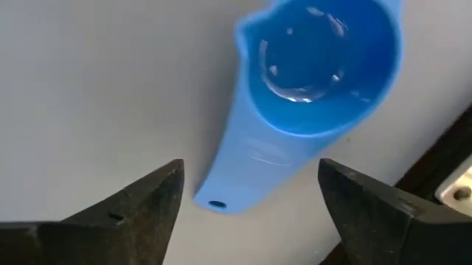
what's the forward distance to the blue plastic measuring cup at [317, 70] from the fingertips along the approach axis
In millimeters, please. Roughly 23 mm
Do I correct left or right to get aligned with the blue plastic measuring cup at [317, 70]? Right
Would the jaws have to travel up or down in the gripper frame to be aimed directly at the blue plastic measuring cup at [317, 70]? Up
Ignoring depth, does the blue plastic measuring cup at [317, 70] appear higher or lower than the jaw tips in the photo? Higher
